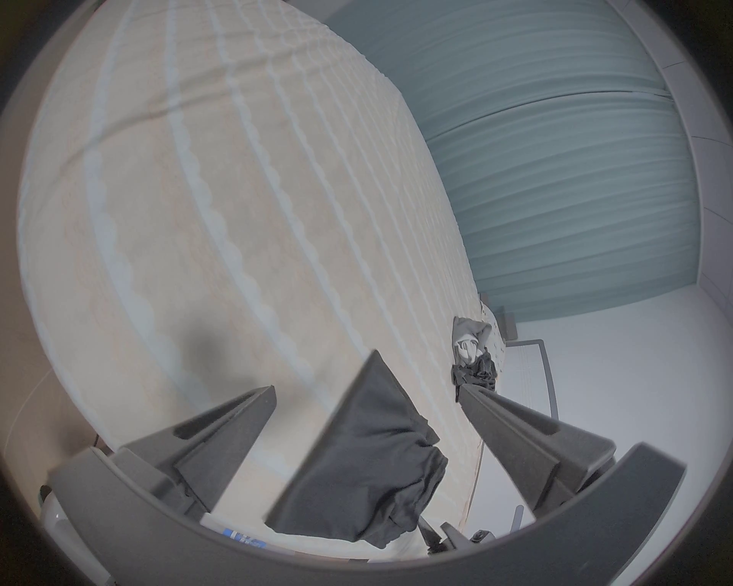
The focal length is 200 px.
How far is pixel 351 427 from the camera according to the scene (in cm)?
18.4

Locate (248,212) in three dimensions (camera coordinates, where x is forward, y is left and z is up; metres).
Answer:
(0.148, 0.100, 0.069)

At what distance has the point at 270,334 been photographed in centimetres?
15.0

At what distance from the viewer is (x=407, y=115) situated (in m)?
0.81

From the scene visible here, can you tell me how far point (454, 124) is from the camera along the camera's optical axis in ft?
3.48

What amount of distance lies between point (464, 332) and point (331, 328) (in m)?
0.51

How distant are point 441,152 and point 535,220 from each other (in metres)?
0.85

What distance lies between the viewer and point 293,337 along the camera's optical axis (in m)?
0.17

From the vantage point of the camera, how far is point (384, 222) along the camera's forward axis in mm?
336

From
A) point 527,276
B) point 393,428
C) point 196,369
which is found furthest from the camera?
point 527,276

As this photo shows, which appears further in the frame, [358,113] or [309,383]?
[358,113]

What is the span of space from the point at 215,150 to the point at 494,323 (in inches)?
59.21

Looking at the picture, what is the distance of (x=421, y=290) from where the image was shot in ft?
1.38

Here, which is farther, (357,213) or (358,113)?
(358,113)

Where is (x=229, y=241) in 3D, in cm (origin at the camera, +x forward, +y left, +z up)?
(13.3, 10.5, 4.0)

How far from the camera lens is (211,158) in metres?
0.12

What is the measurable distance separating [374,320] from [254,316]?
0.526 feet

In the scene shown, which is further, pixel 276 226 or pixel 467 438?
pixel 467 438

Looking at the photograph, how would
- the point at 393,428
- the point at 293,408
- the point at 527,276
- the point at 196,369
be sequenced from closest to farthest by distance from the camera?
the point at 196,369 < the point at 293,408 < the point at 393,428 < the point at 527,276

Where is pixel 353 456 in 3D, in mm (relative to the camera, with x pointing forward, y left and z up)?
(176, 12, -177)

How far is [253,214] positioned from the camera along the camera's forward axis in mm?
152

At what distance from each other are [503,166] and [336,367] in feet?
5.36

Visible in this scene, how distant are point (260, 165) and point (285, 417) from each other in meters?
0.23
